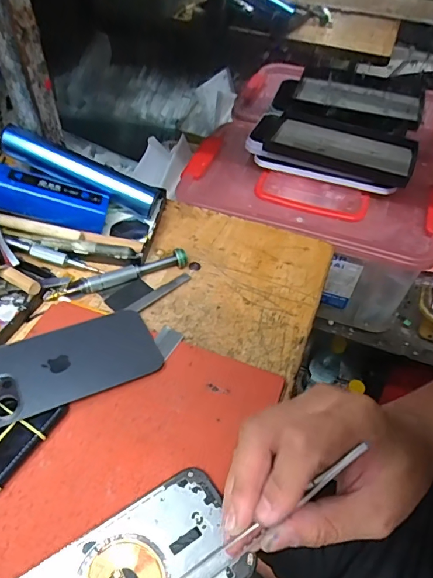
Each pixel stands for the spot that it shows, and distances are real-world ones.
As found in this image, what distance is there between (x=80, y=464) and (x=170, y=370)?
9.1 cm

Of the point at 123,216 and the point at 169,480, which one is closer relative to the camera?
the point at 169,480

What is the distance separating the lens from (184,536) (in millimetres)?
242

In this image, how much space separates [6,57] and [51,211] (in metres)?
0.129

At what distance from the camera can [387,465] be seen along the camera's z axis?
0.223 m

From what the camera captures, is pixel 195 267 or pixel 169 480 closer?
pixel 169 480

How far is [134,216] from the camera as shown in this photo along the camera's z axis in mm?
437

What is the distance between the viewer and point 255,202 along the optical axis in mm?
520

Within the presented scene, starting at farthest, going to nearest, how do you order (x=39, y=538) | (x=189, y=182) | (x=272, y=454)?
(x=189, y=182), (x=39, y=538), (x=272, y=454)

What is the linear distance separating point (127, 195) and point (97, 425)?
8.90 inches

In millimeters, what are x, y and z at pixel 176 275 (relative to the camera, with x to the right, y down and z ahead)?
(-37, -12, 399)

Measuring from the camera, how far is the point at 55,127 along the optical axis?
432mm

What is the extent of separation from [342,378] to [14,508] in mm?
835

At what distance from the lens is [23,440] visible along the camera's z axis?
0.273 metres

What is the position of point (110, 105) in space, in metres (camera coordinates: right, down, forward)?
(-0.179, -0.307, 0.745)

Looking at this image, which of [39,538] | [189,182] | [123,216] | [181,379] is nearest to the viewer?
[39,538]

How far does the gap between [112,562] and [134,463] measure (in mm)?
59

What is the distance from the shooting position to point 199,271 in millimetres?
399

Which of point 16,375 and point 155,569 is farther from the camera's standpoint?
point 16,375

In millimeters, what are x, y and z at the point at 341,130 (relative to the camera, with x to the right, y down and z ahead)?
(159, -200, 569)

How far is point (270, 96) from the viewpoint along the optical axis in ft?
2.273

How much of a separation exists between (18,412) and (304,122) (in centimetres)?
49.1

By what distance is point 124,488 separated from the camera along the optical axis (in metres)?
0.265
